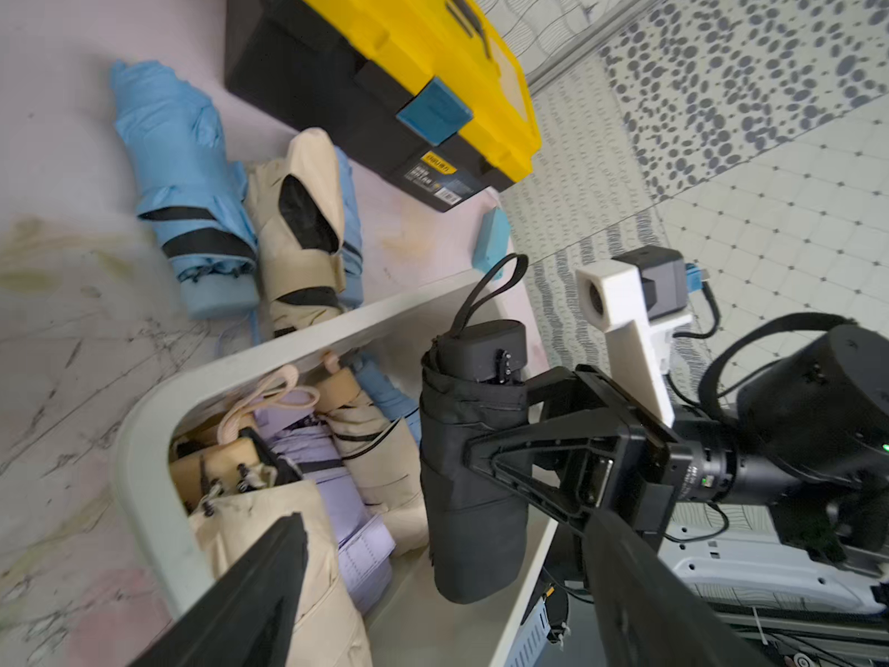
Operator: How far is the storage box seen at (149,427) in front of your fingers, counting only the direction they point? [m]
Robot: Approx. 0.038 meters
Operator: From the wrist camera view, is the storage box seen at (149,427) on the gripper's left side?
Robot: Yes
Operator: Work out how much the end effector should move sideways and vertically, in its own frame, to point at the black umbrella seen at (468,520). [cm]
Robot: Right 1.2 centimeters, down 9.7 centimeters
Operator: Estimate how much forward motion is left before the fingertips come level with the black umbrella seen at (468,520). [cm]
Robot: Approx. 7.7 centimeters
